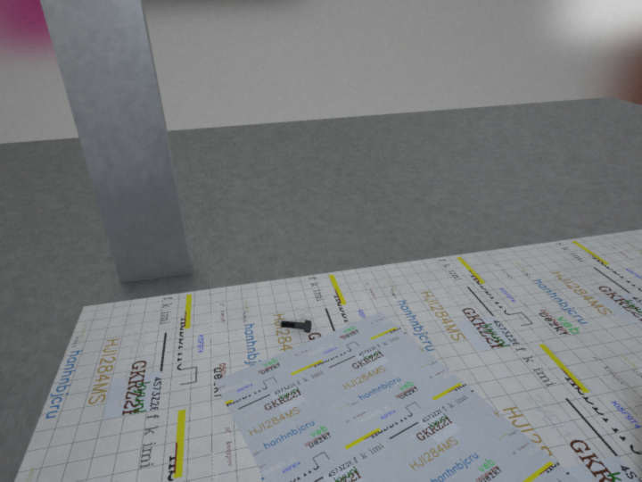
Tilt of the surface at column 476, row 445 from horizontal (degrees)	0 deg
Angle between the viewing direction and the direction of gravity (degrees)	61 deg
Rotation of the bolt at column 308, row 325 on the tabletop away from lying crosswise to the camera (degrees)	10 deg
